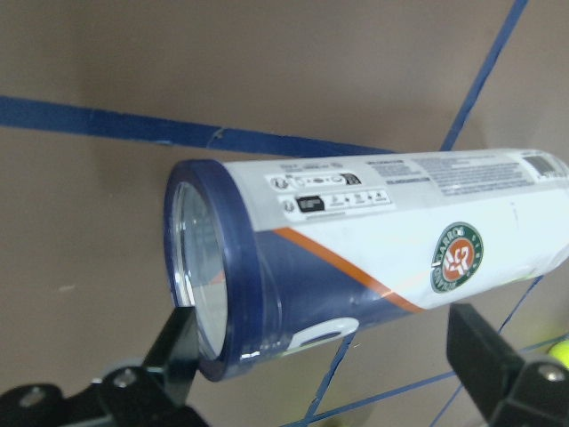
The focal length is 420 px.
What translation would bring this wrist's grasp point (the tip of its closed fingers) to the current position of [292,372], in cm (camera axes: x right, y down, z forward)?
(-1.1, 7.5, 13.7)

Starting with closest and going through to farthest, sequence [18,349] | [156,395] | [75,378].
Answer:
1. [156,395]
2. [18,349]
3. [75,378]

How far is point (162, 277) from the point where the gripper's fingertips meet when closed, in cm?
8.1

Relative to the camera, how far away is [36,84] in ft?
0.425

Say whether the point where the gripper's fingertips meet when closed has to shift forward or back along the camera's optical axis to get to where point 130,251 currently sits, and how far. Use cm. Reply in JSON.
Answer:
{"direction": "forward", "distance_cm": 2.0}

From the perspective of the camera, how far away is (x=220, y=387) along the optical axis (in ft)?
0.867

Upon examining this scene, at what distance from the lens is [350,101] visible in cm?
19.1

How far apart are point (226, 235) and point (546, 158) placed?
0.183 m

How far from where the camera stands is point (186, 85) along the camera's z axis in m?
0.152

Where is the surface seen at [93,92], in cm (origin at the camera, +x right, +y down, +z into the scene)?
(-6.6, -4.0, 13.9)

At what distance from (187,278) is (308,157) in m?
0.078

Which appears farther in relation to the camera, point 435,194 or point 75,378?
point 75,378

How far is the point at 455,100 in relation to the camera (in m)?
0.223

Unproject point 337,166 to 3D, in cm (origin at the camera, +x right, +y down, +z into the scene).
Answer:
(1.7, -1.7, 15.8)

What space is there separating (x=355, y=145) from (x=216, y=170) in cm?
9.4

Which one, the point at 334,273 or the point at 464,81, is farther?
the point at 464,81

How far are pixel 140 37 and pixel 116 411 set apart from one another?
11.2 cm

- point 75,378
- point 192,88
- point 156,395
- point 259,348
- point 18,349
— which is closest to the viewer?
point 156,395

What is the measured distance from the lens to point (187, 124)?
0.525 feet

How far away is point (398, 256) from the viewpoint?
151mm

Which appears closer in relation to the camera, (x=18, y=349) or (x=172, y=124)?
(x=172, y=124)

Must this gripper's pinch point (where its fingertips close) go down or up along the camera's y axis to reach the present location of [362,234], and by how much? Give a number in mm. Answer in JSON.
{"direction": "up", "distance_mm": 31}

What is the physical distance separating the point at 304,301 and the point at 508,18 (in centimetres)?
18.2

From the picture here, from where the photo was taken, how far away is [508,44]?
220 millimetres

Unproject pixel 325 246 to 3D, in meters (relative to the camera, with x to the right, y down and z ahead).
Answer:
(0.011, 0.011, 0.136)

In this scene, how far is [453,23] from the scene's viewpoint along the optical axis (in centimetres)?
19.5

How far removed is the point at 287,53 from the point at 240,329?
0.348 ft
